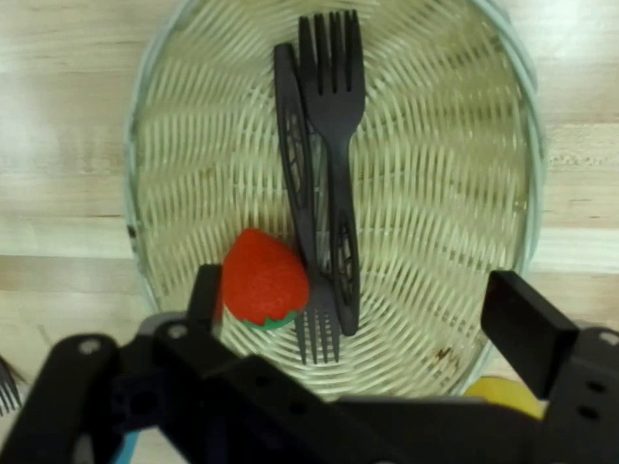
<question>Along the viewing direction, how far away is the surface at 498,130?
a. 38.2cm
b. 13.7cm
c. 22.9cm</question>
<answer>c</answer>
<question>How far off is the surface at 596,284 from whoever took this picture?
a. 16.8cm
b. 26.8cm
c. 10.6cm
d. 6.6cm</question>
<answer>b</answer>
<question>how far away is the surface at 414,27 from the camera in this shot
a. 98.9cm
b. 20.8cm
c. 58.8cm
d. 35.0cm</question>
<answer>b</answer>
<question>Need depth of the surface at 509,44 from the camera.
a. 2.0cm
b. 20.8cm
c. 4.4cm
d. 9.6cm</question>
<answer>b</answer>
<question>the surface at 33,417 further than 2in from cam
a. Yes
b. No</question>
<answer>a</answer>
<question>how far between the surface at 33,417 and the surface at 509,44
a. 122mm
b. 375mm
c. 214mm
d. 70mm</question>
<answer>c</answer>
